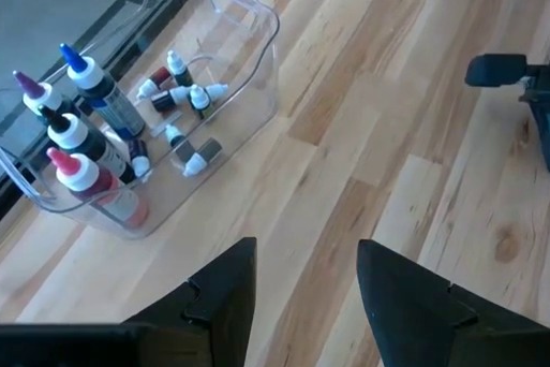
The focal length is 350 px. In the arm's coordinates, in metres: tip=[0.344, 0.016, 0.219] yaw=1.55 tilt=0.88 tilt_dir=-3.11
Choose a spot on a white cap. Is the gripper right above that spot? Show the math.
White cap: at (70, 138)
Going straight down, the gripper lands at: (311, 346)
Offset right in the picture ~ -0.195 m
Offset up in the picture ~ 0.150 m
Picture right, in the arm's axes = (cos(yaw), sin(yaw)) = (cos(1.55), sin(1.55)) = (0.021, 1.000)
Picture up, in the arm's axes = (-sin(yaw), cos(yaw)) = (-1.000, 0.021)
Move = offset right * picture right + offset up * picture up = -0.195 * (0.021, 1.000) + 0.150 * (-1.000, 0.021) = (-0.154, -0.192) m
Goal = tip + move = (0.344, 0.016) + (-0.154, -0.192) = (0.190, -0.176) m
Distance to move = sqrt((-0.154)**2 + (-0.192)**2) = 0.246 m
Lined up (within 0.02 m)? 0.246 >= 0.02, so no
